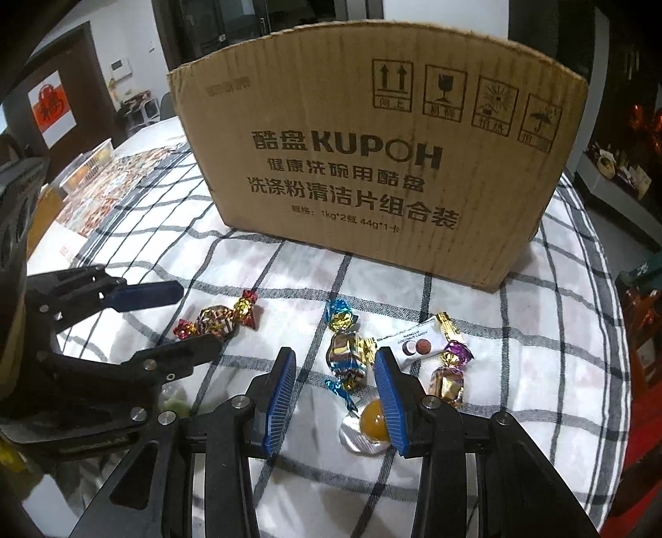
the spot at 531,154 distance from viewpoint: 0.074 m
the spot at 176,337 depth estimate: 0.161 m
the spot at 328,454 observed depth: 0.115 m
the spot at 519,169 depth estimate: 0.082 m
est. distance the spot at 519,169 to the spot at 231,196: 0.187 m
